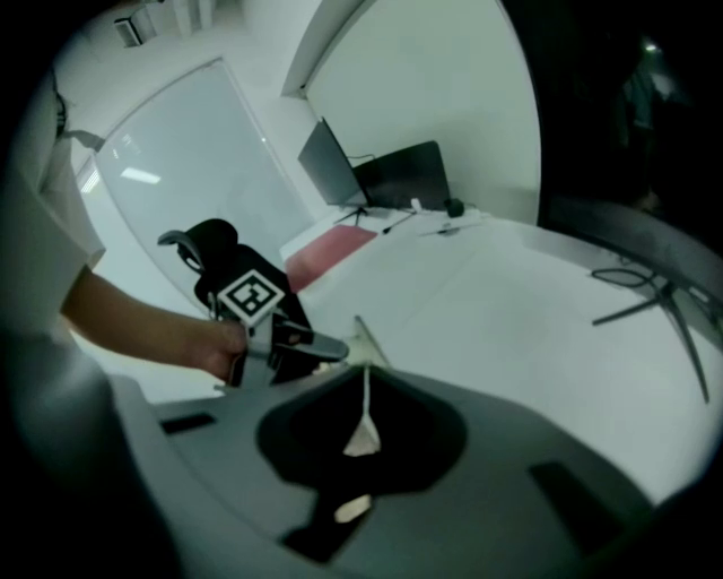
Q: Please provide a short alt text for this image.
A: Hand-held marked device beside a white desk
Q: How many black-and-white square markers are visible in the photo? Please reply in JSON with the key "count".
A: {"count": 1}
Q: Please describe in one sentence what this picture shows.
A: A fisheye view of a white room shows a person's hand holding a device with a black-and-white square marker beside a white table with monitors on it.
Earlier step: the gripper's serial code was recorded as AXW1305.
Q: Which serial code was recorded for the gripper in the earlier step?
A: The recorded serial code was AXW1305.
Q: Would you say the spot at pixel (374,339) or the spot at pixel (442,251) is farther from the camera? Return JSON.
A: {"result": "spot at pixel (442,251)"}
